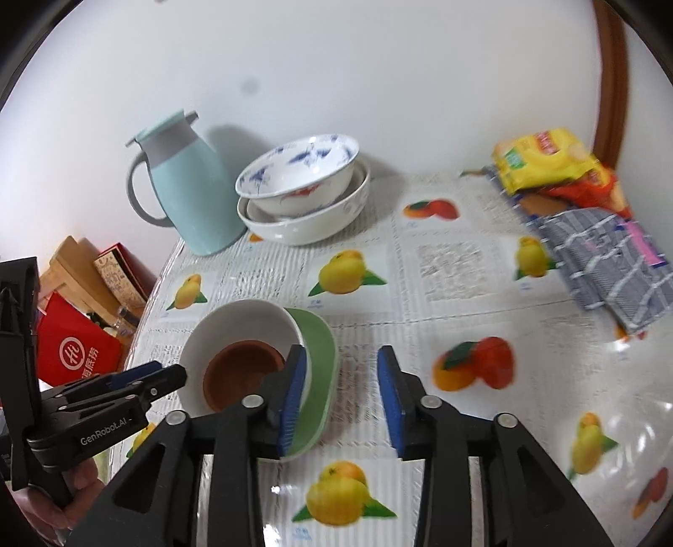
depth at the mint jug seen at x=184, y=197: 0.314 m.
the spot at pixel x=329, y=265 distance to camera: 0.309 m.
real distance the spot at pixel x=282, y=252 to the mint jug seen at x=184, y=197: 0.175 m.
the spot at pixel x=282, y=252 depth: 0.356 m.
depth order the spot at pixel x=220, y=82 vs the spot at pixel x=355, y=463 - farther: The spot at pixel x=220, y=82.
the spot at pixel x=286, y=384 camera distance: 0.085 m.
